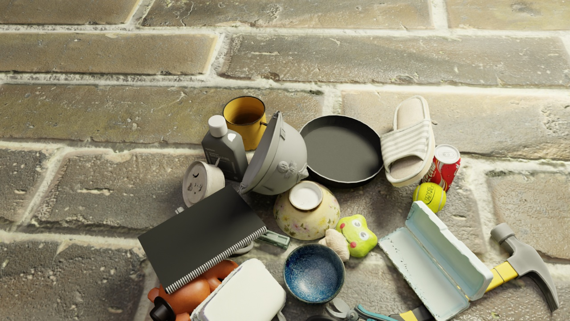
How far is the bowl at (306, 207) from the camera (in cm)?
86.3
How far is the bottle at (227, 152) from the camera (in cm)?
89.7
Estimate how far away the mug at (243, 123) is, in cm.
98.8
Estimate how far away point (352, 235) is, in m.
0.794
